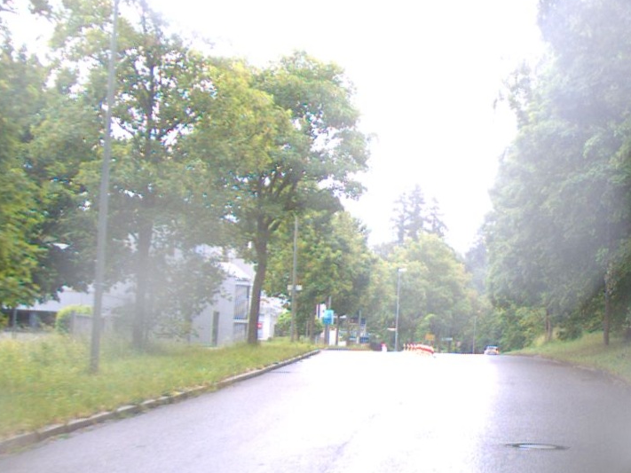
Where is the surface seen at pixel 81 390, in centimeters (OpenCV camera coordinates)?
(-319, 204, 2031)

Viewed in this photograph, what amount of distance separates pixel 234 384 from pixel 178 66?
58.1ft

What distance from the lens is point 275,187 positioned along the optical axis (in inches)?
2080

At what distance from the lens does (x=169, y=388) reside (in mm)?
24798

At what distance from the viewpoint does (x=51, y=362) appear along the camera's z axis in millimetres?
26692

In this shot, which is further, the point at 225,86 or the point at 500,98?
the point at 500,98

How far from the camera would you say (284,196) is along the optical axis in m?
52.6

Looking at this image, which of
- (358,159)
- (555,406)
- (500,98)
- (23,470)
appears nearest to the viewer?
(23,470)

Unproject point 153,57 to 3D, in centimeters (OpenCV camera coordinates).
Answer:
(-452, -481, 4197)

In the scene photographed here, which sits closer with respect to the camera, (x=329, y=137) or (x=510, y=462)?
(x=510, y=462)

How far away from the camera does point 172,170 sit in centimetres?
4002

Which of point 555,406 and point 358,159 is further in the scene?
point 358,159

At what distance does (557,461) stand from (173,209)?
2599 cm

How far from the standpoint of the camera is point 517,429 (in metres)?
17.6

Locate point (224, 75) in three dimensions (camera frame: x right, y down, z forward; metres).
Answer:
(-2.47, -4.23, 40.71)

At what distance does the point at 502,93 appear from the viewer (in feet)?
213

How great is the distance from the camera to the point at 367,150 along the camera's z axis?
51.8 metres

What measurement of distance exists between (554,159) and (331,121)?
11.3 metres

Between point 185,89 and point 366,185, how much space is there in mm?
11751

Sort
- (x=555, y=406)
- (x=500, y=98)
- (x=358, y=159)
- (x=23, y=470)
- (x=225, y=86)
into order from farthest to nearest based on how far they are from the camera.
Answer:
(x=500, y=98), (x=358, y=159), (x=225, y=86), (x=555, y=406), (x=23, y=470)

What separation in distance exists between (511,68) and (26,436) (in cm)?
5010

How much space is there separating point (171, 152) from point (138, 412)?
22336 mm

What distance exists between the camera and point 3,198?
22.1 m
